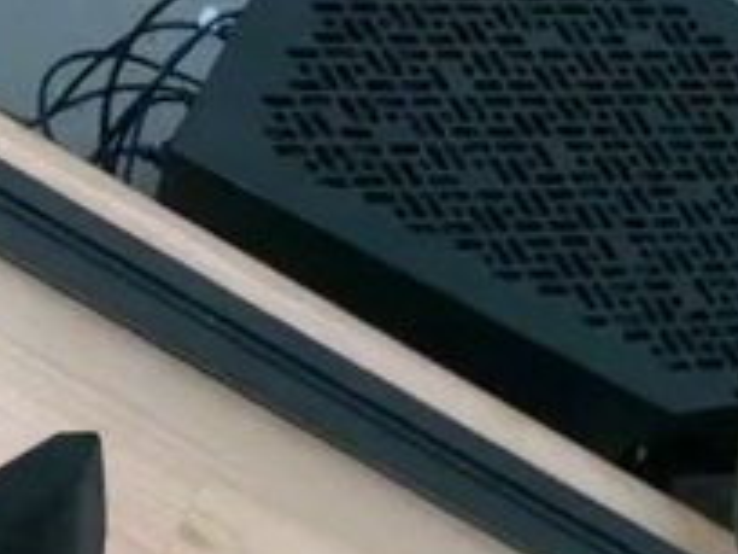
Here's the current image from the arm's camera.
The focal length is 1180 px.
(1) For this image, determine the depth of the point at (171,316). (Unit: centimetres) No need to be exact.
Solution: Approx. 30 centimetres.
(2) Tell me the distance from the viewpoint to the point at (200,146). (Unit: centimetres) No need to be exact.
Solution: Approx. 61 centimetres.
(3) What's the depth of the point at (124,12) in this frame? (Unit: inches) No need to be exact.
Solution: Approx. 48 inches.
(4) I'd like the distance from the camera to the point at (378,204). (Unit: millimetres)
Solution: Approx. 629 millimetres.
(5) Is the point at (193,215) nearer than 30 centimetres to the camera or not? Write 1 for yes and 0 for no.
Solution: 0
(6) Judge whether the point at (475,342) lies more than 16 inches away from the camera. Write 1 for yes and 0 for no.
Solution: 1
